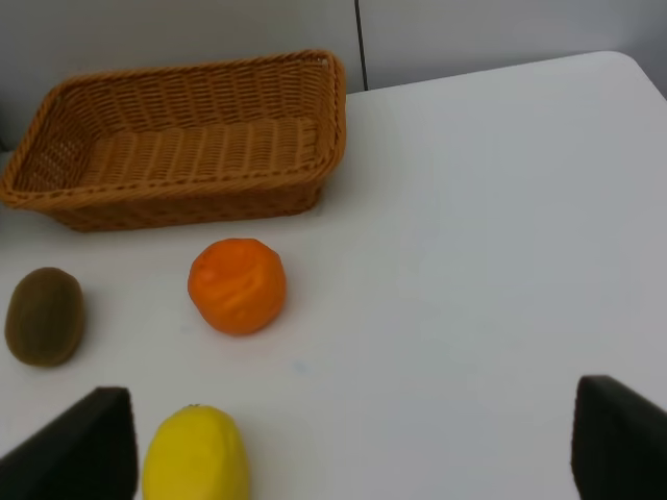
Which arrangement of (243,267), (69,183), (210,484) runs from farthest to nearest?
1. (69,183)
2. (243,267)
3. (210,484)

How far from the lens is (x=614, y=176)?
0.555 metres

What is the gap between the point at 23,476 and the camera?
0.292 ft

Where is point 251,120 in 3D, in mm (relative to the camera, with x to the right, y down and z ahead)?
(-88, -137, 666)

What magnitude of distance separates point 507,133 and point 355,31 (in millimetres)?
204

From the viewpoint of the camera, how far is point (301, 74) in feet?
2.068

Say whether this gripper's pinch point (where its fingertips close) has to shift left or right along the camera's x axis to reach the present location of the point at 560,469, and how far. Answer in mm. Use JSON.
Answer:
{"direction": "right", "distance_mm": 132}

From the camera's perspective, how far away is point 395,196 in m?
0.567

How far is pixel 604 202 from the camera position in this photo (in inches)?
21.03

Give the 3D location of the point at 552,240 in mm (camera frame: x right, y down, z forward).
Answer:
(174, -9, 511)

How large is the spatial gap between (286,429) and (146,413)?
0.100 m

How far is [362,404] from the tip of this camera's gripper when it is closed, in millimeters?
315

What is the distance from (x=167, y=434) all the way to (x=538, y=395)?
0.235 metres

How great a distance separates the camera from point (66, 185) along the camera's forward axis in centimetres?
60.4

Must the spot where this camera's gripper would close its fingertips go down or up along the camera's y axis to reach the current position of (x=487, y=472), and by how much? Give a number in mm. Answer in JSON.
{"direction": "down", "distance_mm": 104}

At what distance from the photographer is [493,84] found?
670 millimetres

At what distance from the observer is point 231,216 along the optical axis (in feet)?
1.829

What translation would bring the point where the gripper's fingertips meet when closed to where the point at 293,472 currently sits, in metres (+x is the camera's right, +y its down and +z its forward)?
(-0.029, 0.109, 0.279)

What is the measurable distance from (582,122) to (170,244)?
40.1cm

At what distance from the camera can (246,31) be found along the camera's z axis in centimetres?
68.2

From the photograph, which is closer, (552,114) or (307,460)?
(307,460)

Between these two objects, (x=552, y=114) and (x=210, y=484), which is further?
(x=552, y=114)

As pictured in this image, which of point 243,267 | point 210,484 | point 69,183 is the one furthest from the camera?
point 69,183

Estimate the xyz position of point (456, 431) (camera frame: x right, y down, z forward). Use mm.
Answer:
(77, 115, 407)

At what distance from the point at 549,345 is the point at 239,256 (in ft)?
0.744

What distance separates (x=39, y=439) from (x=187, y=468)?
0.271 meters
